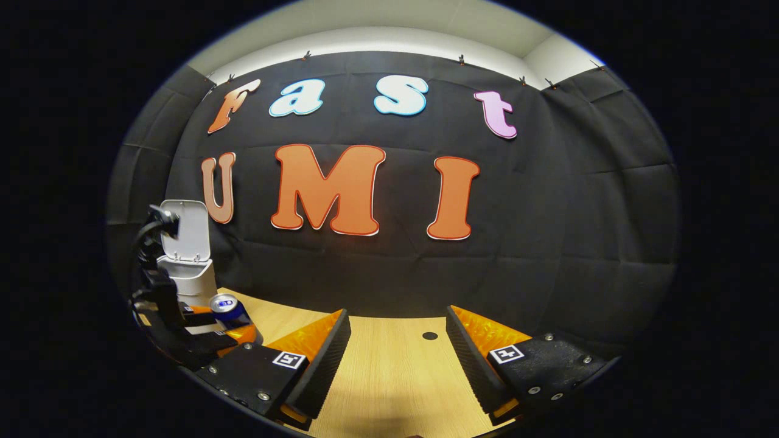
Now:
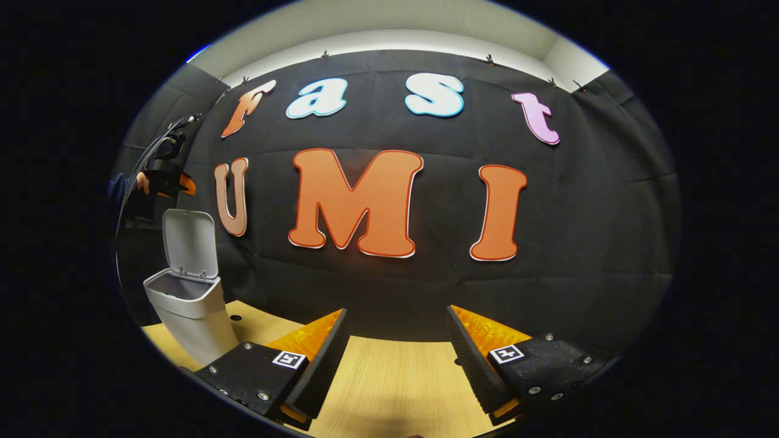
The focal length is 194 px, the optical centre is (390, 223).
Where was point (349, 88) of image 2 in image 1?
[326, 89]
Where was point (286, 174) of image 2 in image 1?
[269, 166]
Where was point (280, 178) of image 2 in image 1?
[263, 170]
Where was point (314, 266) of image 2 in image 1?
[292, 245]
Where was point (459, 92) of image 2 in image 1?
[423, 93]
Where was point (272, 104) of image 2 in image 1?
[256, 103]
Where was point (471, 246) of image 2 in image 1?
[427, 225]
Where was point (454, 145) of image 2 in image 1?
[413, 140]
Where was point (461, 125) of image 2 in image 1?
[422, 122]
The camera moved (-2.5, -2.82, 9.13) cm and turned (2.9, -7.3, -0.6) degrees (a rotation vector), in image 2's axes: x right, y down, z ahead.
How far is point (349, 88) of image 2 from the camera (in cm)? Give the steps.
Same point in image 1: (326, 89)
Lens distortion: too large to triangulate
Depth by eye: about 48.3 cm
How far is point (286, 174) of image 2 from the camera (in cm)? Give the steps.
Same point in image 1: (269, 166)
Lens distortion: too large to triangulate
Depth by eye: about 50.6 cm
